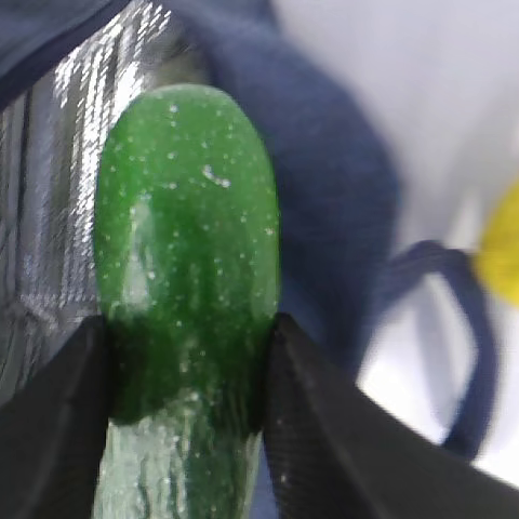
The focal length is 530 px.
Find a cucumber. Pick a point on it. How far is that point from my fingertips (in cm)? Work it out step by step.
Where the fingertips would meet: at (185, 350), depth ~ 12.1 cm
Cucumber: at (189, 217), depth ~ 10.0 cm
Ahead = object depth - fingertip depth = 10.0 - 12.1 = -2.1 cm
Right of the fingertips ~ 0.1 cm
Down from the fingertips ~ -3.0 cm
Straight-line distance = sqrt(ahead**2 + right**2 + down**2) = sqrt((-2.1)**2 + 0.1**2 + (-3.0)**2) = 3.7 cm
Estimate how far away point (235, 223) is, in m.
0.102
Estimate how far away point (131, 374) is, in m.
0.108
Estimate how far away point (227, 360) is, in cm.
10.5
